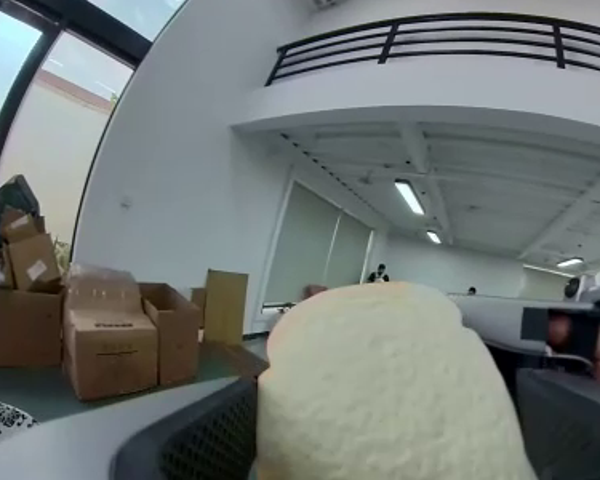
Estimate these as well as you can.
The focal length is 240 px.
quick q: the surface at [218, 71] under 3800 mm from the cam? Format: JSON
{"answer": true}
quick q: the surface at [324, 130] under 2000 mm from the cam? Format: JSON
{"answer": false}
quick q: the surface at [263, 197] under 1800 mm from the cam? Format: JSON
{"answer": false}
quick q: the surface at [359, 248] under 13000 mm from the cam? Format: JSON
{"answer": true}
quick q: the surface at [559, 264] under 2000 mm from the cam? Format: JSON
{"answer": false}
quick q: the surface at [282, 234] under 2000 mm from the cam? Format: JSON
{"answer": false}
